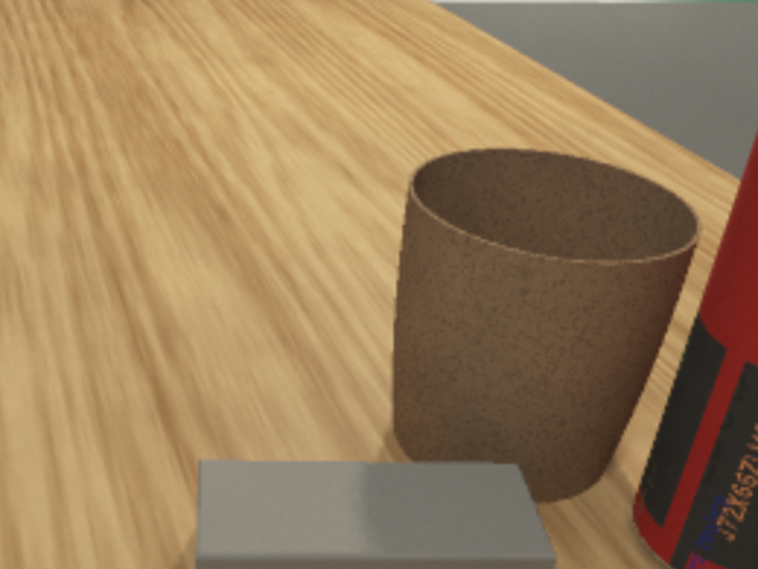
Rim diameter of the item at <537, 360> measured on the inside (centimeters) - 7.6cm
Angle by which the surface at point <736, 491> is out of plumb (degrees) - 0°
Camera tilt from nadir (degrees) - 63°
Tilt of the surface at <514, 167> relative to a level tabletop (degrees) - 90°
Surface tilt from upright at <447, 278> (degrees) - 1°
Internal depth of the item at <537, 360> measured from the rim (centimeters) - 7.2cm
